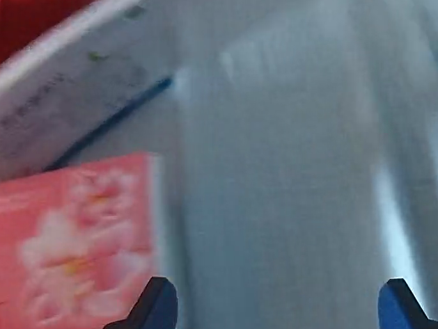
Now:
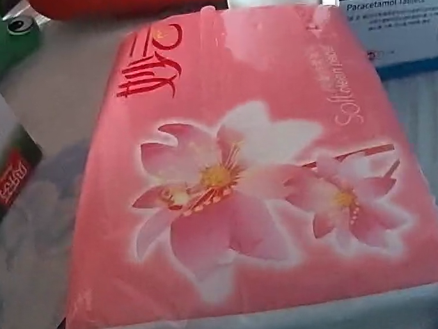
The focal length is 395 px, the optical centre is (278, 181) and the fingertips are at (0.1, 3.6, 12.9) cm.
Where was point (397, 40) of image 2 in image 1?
[40, 151]
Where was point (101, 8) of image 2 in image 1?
out of view
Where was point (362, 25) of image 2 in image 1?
[7, 159]
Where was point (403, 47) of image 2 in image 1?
[48, 151]
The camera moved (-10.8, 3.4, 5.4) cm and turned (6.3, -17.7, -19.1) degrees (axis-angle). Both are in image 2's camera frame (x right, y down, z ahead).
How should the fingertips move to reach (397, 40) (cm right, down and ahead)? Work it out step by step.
Same point in image 1: (40, 151)
Lens distortion: too large to triangulate
Depth ~ 15.9 cm
Right of the camera ~ 5.2 cm
Down from the camera ~ -6.1 cm
Offset = (right, down, depth) - fingertips = (5.2, -6.1, 15.9) - (0.1, 3.6, 12.9) = (5.1, -9.7, 3.0) cm
Between the fingers? no
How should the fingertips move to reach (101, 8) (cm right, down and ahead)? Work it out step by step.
Same point in image 1: out of view, so can't triangulate
Depth ~ 21.5 cm
Right of the camera ~ -11.2 cm
Down from the camera ~ -11.0 cm
Offset = (right, down, depth) - fingertips = (-11.2, -11.0, 21.5) - (0.1, 3.6, 12.9) = (-11.3, -14.6, 8.6) cm
Between the fingers? no
